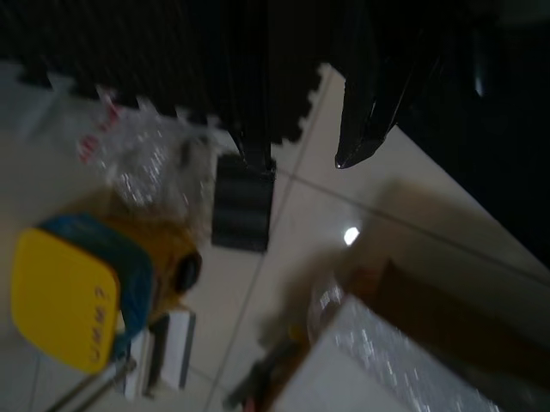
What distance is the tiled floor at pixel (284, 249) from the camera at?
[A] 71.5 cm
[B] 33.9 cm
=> A
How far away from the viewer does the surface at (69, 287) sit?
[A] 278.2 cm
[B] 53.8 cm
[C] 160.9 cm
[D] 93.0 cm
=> B
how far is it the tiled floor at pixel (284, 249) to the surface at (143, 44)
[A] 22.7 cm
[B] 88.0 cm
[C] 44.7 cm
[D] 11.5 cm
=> C
